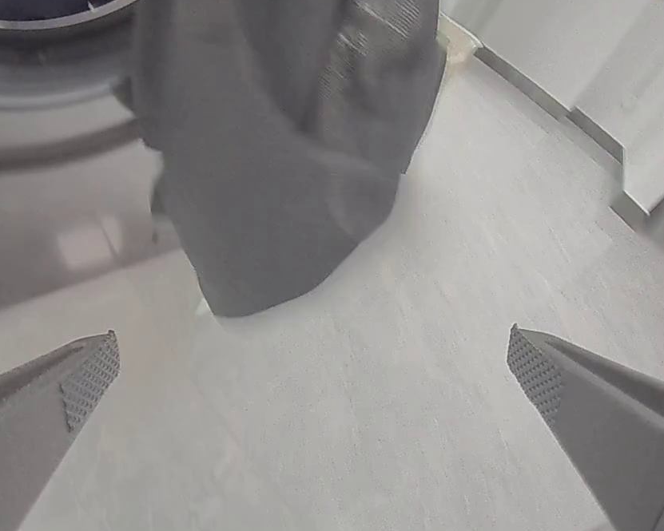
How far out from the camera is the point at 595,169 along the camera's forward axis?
1.860 m

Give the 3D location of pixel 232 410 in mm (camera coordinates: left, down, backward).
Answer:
(111, 172, -485)

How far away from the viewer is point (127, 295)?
49.4 centimetres

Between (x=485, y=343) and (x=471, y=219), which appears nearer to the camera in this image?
(x=485, y=343)

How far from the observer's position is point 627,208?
1572 millimetres

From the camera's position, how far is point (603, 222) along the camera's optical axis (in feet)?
4.770

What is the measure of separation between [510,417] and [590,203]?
119.4cm

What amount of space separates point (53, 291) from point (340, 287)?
41.2 cm

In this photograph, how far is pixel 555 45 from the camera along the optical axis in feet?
6.203

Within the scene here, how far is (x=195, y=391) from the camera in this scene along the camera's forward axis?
0.477 metres

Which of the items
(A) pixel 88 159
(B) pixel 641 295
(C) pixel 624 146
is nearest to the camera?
(A) pixel 88 159

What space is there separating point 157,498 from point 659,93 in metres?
2.773

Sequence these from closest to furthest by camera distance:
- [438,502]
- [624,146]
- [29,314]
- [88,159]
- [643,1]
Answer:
[88,159] < [29,314] < [438,502] < [643,1] < [624,146]

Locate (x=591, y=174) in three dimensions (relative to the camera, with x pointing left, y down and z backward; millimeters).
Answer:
(-1234, -358, -1772)

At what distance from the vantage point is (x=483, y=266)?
2.942 ft

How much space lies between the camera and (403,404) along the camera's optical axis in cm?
60.0

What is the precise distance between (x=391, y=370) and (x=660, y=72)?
2.431m

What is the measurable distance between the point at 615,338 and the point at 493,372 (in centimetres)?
51.6

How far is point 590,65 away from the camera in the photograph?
185.5 cm

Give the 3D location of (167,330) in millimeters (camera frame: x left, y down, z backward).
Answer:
(197, 86, -500)

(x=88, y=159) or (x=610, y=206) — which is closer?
(x=88, y=159)

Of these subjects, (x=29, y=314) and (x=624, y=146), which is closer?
(x=29, y=314)

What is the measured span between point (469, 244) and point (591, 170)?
137.2 cm
